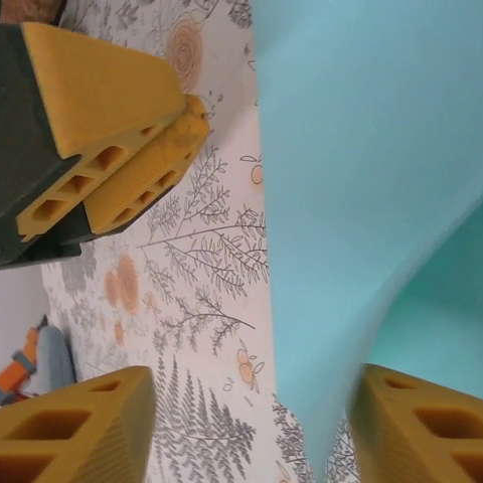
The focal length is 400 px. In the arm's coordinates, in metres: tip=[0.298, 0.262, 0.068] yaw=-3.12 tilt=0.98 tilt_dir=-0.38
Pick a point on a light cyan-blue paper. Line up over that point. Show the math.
Light cyan-blue paper: at (401, 108)
Going straight down, the gripper lands at: (389, 335)
Gap right in the image ≈ 0.001 m
Gap up in the image ≈ 0.069 m
Image right, in the arm's axes = (cos(yaw), sin(yaw)) = (cos(-3.12), sin(-3.12)) = (-1.000, -0.022)
Image up, in the arm's axes = (-sin(yaw), cos(yaw)) = (0.022, -1.000)
Move = gap right × image right + gap up × image up = 0.001 × (-1.000, -0.022) + 0.069 × (0.022, -1.000) = (0.001, -0.069) m
Target = tip + move = (0.298, 0.262) + (0.001, -0.069) = (0.299, 0.193) m
Length of the move = √(0.001² + (-0.069)²) = 0.069 m
Lined up before moving (within 0.02 m)? 0.069 ≥ 0.02, so no
